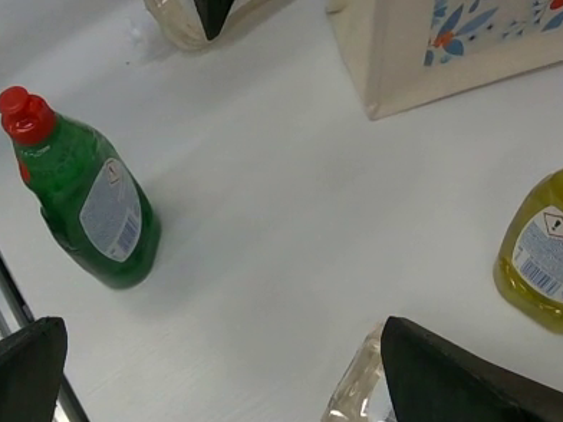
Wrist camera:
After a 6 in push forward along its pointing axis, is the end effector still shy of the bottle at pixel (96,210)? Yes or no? Yes
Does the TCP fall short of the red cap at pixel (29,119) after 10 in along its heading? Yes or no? No
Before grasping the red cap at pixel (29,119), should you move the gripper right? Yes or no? No
